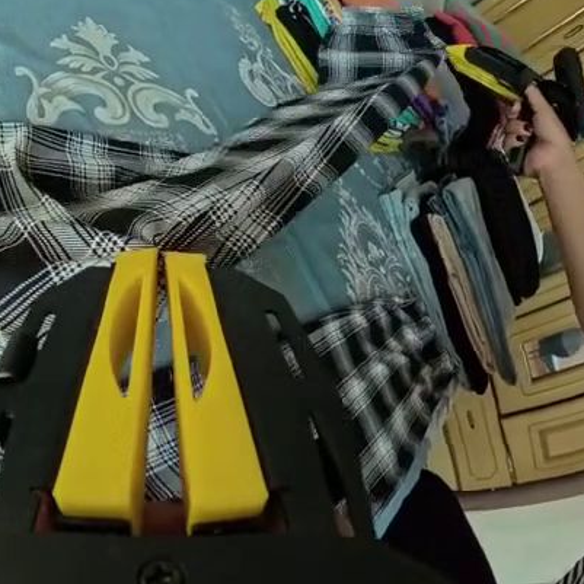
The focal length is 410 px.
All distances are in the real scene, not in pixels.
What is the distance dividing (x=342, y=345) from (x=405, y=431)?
0.605ft

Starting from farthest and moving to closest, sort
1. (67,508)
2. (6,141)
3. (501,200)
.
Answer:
(501,200) > (6,141) > (67,508)

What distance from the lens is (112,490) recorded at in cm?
6.0

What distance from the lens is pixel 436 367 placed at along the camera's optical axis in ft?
2.59

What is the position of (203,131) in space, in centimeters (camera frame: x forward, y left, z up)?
(50.2, 10.8, 21.0)

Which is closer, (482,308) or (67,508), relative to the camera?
(67,508)

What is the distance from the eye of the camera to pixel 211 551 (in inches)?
2.05

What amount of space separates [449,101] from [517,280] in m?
0.53

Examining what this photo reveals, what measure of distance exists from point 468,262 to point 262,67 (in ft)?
1.83

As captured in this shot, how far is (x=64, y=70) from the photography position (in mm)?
354

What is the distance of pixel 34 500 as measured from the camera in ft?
0.17

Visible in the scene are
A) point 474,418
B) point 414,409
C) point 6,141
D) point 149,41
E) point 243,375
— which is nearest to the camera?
point 243,375

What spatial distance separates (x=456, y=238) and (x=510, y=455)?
1.41m

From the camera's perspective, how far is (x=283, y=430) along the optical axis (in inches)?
3.09

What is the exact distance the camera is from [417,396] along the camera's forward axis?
2.279ft

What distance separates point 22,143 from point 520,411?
2020 millimetres

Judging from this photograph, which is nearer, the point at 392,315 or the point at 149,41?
the point at 149,41

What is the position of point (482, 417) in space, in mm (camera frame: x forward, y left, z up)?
(1762, -881, -548)

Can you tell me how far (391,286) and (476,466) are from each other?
1.47m

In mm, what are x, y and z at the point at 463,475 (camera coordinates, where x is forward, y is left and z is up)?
(1818, -856, -845)

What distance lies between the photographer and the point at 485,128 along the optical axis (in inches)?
45.50

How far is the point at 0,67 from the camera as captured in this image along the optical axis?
0.29m

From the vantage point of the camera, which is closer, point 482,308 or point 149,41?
point 149,41
